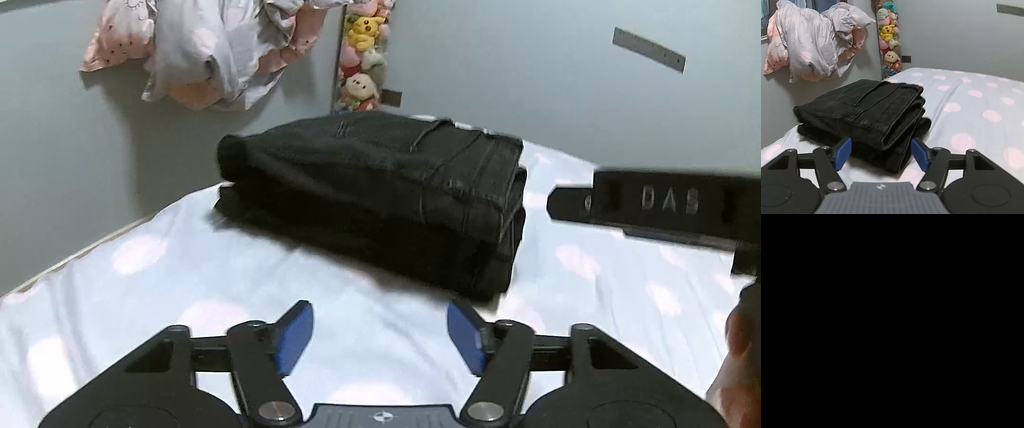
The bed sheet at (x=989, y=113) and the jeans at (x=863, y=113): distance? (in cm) 39.7
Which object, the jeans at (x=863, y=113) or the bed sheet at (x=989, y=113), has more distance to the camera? bed sheet
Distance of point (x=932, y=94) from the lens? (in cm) 60.2
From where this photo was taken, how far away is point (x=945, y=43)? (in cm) 152.2
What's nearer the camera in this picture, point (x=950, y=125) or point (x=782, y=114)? point (x=950, y=125)
